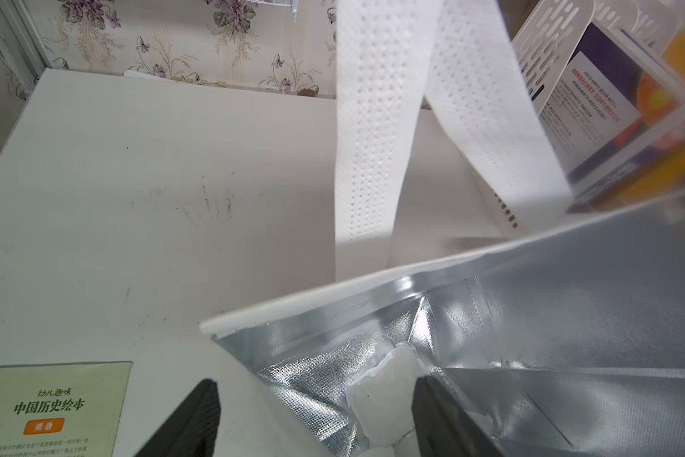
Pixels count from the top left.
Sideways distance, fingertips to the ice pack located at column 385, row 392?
2.8 in right to line up with the ice pack located at column 385, row 392.
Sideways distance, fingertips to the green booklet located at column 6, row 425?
11.0 in left to line up with the green booklet located at column 6, row 425.
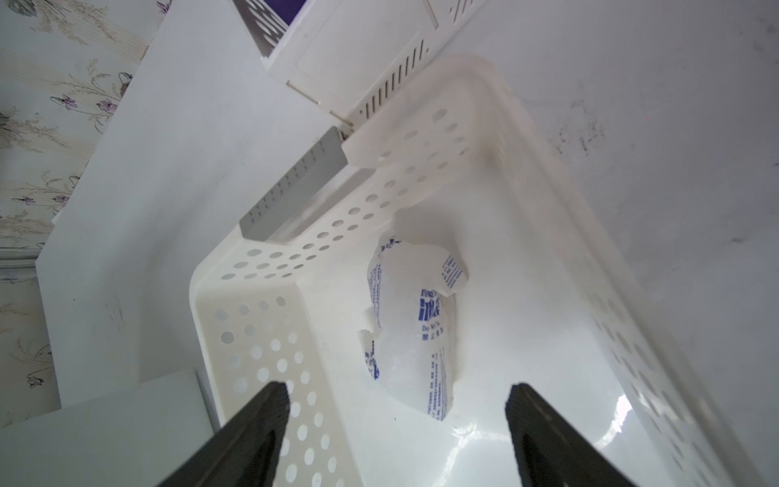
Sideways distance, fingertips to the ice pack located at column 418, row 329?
0.5 in right to line up with the ice pack located at column 418, row 329.
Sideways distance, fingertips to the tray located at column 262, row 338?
3.8 in left to line up with the tray located at column 262, row 338.
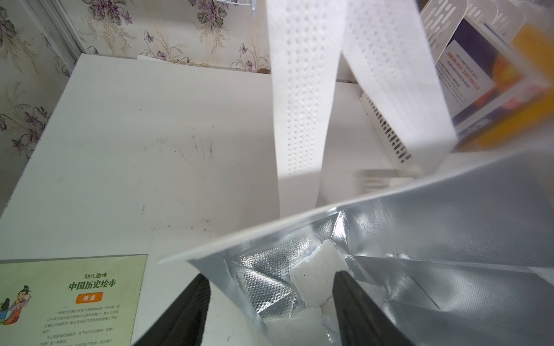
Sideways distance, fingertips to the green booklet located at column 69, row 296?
10.9 in left to line up with the green booklet located at column 69, row 296.
